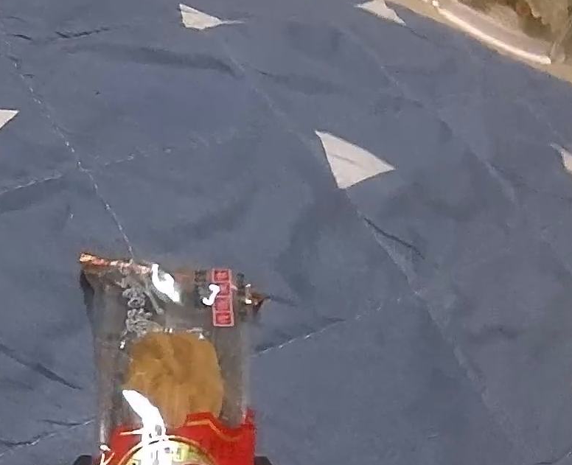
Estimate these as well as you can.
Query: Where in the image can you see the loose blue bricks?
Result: I can't see the loose blue bricks here.
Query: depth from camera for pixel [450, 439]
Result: Looking through the camera, pixel [450, 439] is about 19.4 cm away.
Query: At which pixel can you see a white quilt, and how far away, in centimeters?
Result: I don't see a white quilt.
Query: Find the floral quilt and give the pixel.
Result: This photo doesn't show any floral quilt.
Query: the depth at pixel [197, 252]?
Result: Pixel [197, 252] appears at a camera distance of 20.8 cm.
